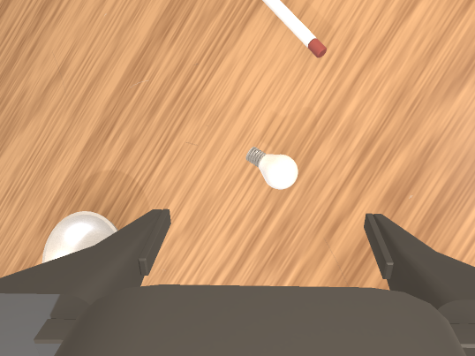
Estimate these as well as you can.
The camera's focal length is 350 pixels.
Is the marker beyond where the jaws end up after a 10 centimetres advance along their pointing direction? Write 1 for yes and 0 for no. 1
What would it take, sideways and vertically, for the arm to point at the marker? Tell me briefly. You'd go 0.8 centimetres to the right and 5.7 centimetres up.
What's the approach-axis offset to the bulb from the fingertips? Tell me briefly. The bulb: 14.2 centimetres.
The point at column 289, row 275: nearer than 30 centimetres to the end effector's fingertips? Write 1 for yes and 0 for no. 1
Distance of the point at column 431, row 126 from the gripper fingertips? Tell me briefly. Looks like 20.1 centimetres.
In which direction and by how much should the end effector translate sideways to align with the bulb? Tell me briefly. Just about 0.2 centimetres to the right.
